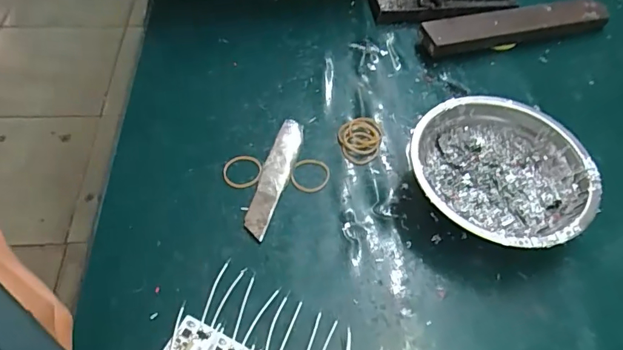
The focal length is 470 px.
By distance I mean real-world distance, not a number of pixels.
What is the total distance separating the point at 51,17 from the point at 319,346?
1532mm

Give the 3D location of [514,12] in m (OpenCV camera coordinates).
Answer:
(0.197, -0.158, 0.453)

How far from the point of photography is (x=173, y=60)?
45.3 centimetres

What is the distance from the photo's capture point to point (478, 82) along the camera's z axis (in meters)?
0.43

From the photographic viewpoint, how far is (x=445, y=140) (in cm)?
36.8

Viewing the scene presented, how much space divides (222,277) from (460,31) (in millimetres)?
312

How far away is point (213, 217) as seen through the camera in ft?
1.11

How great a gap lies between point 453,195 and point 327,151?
0.335 ft

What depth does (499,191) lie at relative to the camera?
13.84 inches

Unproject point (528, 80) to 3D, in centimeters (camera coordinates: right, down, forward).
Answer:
(20.2, -8.7, 43.4)

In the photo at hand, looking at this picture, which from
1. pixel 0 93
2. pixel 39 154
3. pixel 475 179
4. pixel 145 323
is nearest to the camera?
pixel 145 323

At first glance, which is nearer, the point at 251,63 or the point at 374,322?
the point at 374,322

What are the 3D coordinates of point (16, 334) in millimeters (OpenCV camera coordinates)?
(-94, 51, 149)

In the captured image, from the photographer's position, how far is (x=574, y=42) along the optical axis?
0.45m

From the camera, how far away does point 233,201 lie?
0.35m

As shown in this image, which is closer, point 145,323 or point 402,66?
point 145,323

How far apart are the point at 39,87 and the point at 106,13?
1.288 ft

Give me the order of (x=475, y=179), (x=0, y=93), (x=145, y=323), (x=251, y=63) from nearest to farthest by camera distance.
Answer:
(x=145, y=323), (x=475, y=179), (x=251, y=63), (x=0, y=93)

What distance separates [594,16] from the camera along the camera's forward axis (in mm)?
461

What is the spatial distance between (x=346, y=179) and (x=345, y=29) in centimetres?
17.5

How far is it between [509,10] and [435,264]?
0.28m

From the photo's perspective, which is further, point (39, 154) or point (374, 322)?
point (39, 154)

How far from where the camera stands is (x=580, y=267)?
32.4 cm
